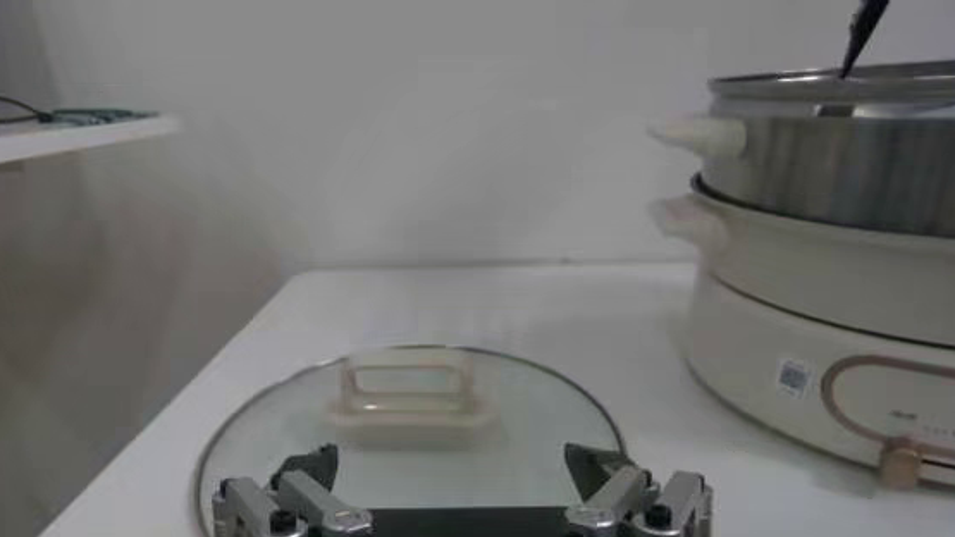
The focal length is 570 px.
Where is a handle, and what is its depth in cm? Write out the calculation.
Position in the image: (706, 135)
Endpoints: (653, 136), (745, 136)
Span in pixels = 745 - 653 = 92 px
Real span ≈ 5.8 cm
Distance = focal length × real span / span in pixels = 570 × 5.8 / 92 = 35.9 cm
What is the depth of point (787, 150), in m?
0.318
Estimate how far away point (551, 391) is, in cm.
44.2
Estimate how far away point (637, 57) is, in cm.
63.5
